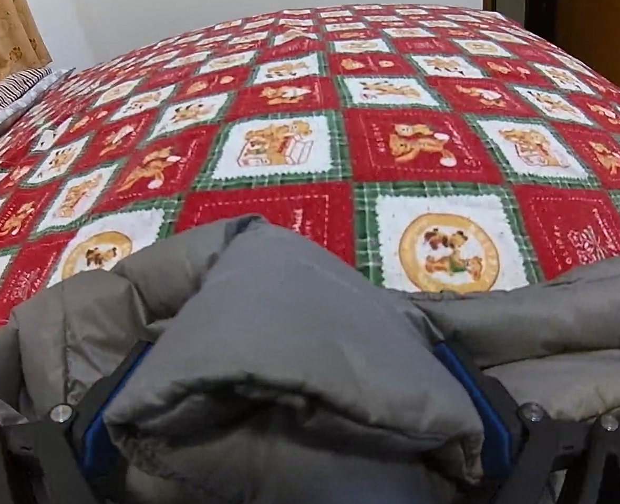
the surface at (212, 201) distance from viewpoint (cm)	18
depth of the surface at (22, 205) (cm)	25
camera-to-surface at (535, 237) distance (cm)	14
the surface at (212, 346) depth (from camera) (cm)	6
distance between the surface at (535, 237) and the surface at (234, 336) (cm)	16
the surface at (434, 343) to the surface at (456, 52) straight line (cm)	42
